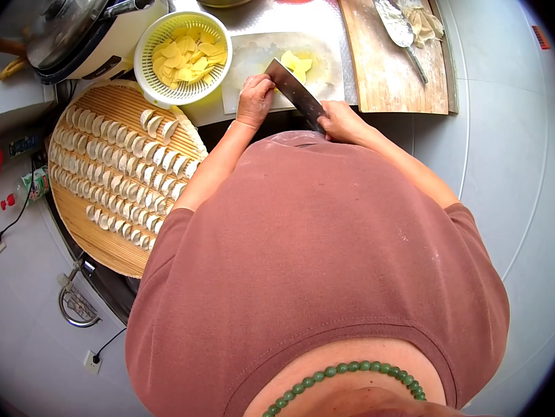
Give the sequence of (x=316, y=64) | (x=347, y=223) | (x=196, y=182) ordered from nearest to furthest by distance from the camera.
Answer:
(x=347, y=223), (x=196, y=182), (x=316, y=64)

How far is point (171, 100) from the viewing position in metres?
0.372

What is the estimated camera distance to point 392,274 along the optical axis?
0.140 m

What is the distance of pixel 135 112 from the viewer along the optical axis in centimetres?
38.6

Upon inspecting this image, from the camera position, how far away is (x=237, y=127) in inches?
15.99

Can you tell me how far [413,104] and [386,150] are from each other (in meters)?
0.313

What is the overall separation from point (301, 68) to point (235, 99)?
16.9 cm

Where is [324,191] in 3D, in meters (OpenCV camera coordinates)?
(0.044, -0.016, 0.198)

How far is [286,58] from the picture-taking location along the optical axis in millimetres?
396

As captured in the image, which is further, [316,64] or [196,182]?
[316,64]

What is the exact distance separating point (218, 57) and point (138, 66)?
17.9 centimetres

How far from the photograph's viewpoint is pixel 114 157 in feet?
1.350

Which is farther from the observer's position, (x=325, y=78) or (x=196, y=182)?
(x=325, y=78)

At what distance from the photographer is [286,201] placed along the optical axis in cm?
19.8

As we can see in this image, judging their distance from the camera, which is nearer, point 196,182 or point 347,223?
point 347,223

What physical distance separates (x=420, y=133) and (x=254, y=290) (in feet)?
2.878

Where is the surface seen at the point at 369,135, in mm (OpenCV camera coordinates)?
(158, -124, 328)

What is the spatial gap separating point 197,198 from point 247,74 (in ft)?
1.022

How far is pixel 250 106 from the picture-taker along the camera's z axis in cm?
38.6

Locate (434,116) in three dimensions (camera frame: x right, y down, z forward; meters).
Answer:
(0.591, -0.337, 0.579)

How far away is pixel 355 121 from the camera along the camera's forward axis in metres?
0.335

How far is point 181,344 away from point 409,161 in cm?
39.5

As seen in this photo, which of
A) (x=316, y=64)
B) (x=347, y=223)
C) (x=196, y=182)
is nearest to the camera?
(x=347, y=223)
